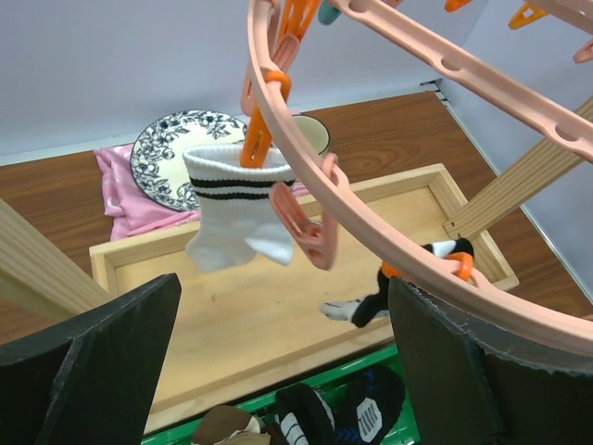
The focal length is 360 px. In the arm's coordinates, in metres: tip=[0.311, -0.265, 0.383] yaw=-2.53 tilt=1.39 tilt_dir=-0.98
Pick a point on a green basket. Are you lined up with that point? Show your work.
Green basket: pixel (330, 384)
Spot straight below the gripper: (253, 387)
Gap right in the image ≈ 0.091 m
Gap up in the image ≈ 0.006 m
Image right, in the arm's axes = (cos(yaw), sin(yaw)) = (cos(-2.53), sin(-2.53)) = (-0.819, -0.574)
Image up, in the arm's axes = (-sin(yaw), cos(yaw)) = (0.574, -0.819)
Move = gap right × image right + gap up × image up = 0.091 × (-0.819, -0.574) + 0.006 × (0.574, -0.819) = (-0.071, -0.057) m
Goal = tip + move = (0.311, -0.265) + (-0.071, -0.057) = (0.240, -0.322) m
Distance to move = √((-0.071)² + (-0.057)²) = 0.091 m
Lined up (within 0.02 m)? 0.091 ≥ 0.02, so no
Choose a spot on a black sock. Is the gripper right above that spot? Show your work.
Black sock: pixel (369, 413)
Spot straight below the gripper: (253, 387)
Gap right in the image ≈ 0.145 m
Gap up in the image ≈ -0.023 m
Image right, in the arm's axes = (cos(yaw), sin(yaw)) = (cos(-2.53), sin(-2.53)) = (-0.819, -0.574)
Image up, in the arm's axes = (-sin(yaw), cos(yaw)) = (0.574, -0.819)
Move = gap right × image right + gap up × image up = 0.145 × (-0.819, -0.574) + (-0.023) × (0.574, -0.819) = (-0.132, -0.064) m
Goal = tip + move = (0.311, -0.265) + (-0.132, -0.064) = (0.179, -0.329) m
Distance to move = √((-0.132)² + (-0.064)²) = 0.147 m
Lined up (within 0.02 m)? 0.147 ≥ 0.02, so no
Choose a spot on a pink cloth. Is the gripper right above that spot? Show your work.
Pink cloth: pixel (136, 215)
Spot straight below the gripper: (253, 387)
Gap right in the image ≈ -0.182 m
Gap up in the image ≈ 0.225 m
Image right, in the arm's axes = (cos(yaw), sin(yaw)) = (cos(-2.53), sin(-2.53)) = (-0.819, -0.574)
Image up, in the arm's axes = (-sin(yaw), cos(yaw)) = (0.574, -0.819)
Move = gap right × image right + gap up × image up = -0.182 × (-0.819, -0.574) + 0.225 × (0.574, -0.819) = (0.278, -0.080) m
Goal = tip + move = (0.311, -0.265) + (0.278, -0.080) = (0.589, -0.345) m
Distance to move = √(0.278² + (-0.080)²) = 0.289 m
Lined up (within 0.02 m)? 0.289 ≥ 0.02, so no
